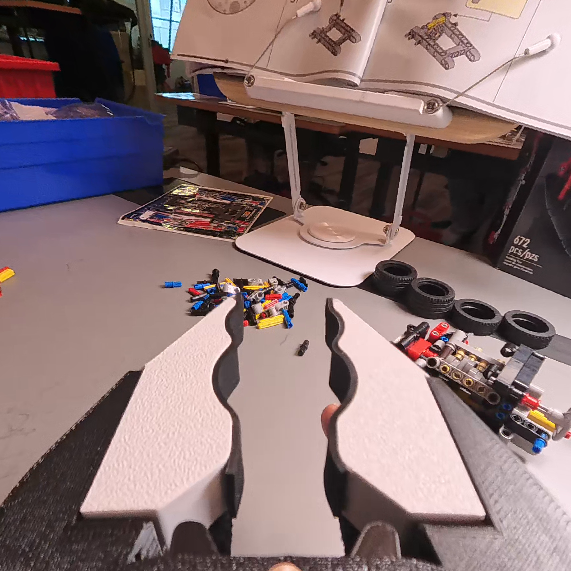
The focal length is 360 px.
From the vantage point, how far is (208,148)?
2.577 metres

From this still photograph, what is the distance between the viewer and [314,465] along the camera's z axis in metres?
0.196

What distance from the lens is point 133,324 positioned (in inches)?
11.81

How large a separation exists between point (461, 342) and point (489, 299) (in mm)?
161

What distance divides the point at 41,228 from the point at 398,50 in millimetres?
426

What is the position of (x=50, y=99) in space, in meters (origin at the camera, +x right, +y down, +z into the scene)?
(-0.389, -0.296, 0.655)

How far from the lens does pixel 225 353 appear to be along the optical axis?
0.099 meters

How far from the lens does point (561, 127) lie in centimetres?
30.3

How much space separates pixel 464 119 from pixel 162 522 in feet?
1.221

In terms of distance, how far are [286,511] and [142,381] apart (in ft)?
0.424

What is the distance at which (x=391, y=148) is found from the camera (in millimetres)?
1652

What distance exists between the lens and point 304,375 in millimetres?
261

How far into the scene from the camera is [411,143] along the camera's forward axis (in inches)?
15.41

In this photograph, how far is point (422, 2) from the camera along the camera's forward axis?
338 mm

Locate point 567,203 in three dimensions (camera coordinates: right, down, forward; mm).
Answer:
(292, -79, 390)

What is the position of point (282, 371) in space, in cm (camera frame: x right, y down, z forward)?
(-0.2, 6.7, 26.4)
